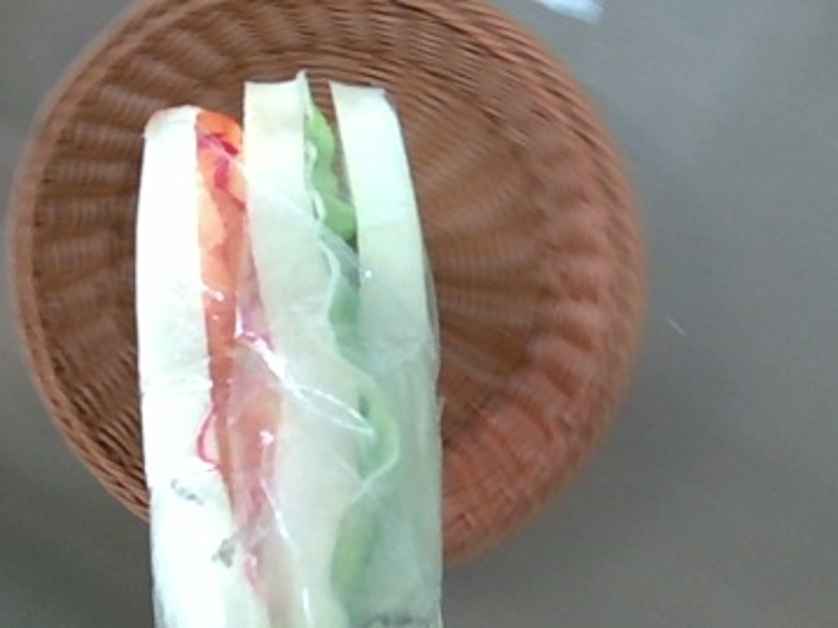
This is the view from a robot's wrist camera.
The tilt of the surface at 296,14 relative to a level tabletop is 60 deg.
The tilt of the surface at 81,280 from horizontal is 58 deg.
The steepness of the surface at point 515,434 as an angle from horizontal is 58 deg.
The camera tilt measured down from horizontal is 77 deg.
